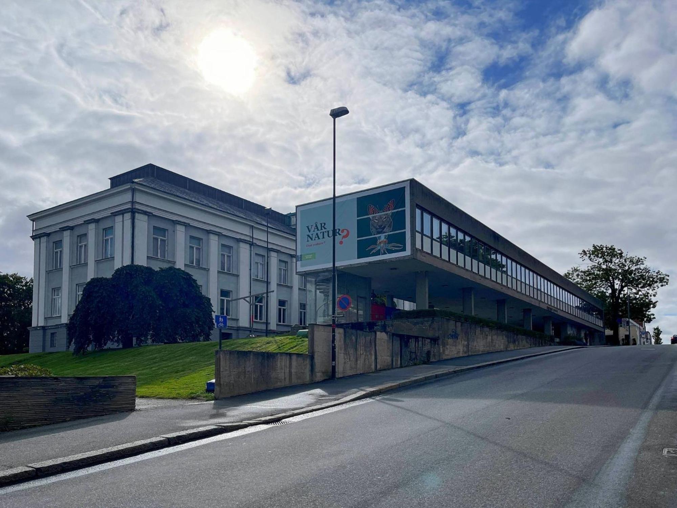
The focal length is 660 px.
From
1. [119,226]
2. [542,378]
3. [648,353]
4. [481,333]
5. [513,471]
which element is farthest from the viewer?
[119,226]

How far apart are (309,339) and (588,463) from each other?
1336 centimetres

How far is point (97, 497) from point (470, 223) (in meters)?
36.6

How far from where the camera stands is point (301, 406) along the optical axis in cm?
1492

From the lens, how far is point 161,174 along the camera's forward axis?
56.5 meters

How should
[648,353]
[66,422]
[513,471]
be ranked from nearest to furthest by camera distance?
[513,471] → [66,422] → [648,353]

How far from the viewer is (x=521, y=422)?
1138 centimetres

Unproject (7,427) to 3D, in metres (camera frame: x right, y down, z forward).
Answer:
(-5.74, 3.00, 11.52)

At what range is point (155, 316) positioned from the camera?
42.5 m

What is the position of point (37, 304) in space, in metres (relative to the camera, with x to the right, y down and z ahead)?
(-24.65, 4.17, 54.44)

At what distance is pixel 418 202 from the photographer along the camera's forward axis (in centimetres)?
3434

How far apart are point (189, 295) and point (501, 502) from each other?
4072cm

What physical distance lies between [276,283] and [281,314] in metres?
3.28

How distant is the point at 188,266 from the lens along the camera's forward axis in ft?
172

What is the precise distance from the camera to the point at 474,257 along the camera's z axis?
1658 inches

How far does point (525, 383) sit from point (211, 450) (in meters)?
10.9

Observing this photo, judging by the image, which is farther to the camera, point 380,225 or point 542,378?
point 380,225

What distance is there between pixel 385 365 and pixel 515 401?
10889mm

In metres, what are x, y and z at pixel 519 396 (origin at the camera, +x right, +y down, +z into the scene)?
(4.11, 3.23, 15.10)

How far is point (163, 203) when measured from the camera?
50719 mm

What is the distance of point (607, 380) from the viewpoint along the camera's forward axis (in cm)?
1820

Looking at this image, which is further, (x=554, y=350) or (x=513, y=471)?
(x=554, y=350)

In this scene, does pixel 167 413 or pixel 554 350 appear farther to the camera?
pixel 554 350
